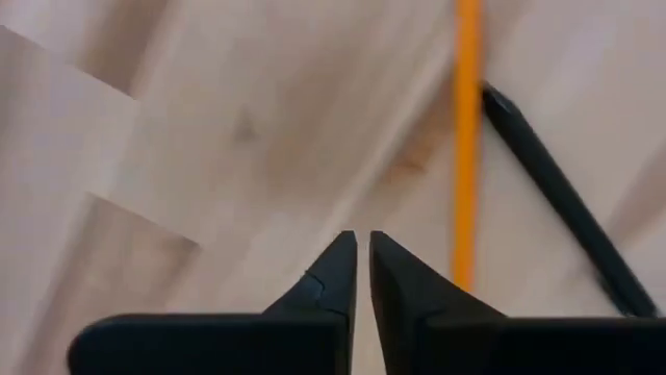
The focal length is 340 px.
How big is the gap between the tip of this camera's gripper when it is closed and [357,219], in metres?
0.03

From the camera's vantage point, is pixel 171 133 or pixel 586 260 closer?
pixel 171 133

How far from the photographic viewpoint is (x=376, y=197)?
0.13 m

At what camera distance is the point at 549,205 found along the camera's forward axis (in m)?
0.14

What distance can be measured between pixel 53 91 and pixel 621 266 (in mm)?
232

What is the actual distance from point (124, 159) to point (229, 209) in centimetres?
4.1

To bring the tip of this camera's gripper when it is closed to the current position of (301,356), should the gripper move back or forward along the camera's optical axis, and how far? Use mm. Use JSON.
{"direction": "back", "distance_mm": 75}

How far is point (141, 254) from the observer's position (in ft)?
0.43

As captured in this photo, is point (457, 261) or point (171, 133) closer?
point (171, 133)

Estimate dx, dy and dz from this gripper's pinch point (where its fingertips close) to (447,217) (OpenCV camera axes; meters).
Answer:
(0.036, -0.008, 0.028)

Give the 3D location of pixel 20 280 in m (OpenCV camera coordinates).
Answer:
(-0.124, 0.035, 0.132)

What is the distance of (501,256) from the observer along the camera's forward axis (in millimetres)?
145

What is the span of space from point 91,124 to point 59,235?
0.05 meters

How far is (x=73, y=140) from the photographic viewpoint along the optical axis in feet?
0.39

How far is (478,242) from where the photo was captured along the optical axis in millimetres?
142

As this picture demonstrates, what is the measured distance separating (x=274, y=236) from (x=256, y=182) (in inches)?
0.91

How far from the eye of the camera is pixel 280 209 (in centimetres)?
13.1

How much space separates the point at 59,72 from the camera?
4.35 inches

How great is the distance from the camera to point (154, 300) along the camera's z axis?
0.456 feet

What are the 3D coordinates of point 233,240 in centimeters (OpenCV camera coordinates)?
(-4.0, 1.9, 13.3)

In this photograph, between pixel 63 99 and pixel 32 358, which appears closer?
pixel 63 99

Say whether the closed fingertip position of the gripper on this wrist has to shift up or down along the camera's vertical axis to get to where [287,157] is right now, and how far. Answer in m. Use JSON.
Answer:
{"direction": "up", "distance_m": 0.031}

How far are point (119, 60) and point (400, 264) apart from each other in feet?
0.36

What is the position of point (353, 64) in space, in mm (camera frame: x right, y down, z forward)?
(6, -44, 117)

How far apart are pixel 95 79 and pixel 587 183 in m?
0.19
